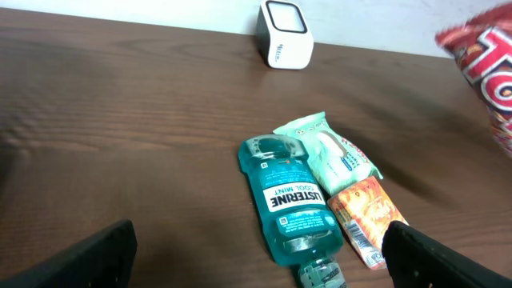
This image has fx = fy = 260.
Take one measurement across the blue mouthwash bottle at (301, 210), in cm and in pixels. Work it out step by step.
Real size ≈ 6.0 cm
Opposite edges: (262, 227), (324, 201)
Size in the image = √((324 − 262)² + (227 − 201)²) = 67 px
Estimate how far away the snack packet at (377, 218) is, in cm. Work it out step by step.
Real size ≈ 5.3 cm
Opposite edges: (349, 239), (395, 206)
Size in the image = √((395 − 349)² + (239 − 206)²) = 57 px
Depth = focal length × real size / size in the image = 260 × 5.3 / 57 = 24.2 cm
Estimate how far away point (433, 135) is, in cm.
43.7
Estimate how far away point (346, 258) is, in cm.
24.4
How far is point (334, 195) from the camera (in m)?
0.251
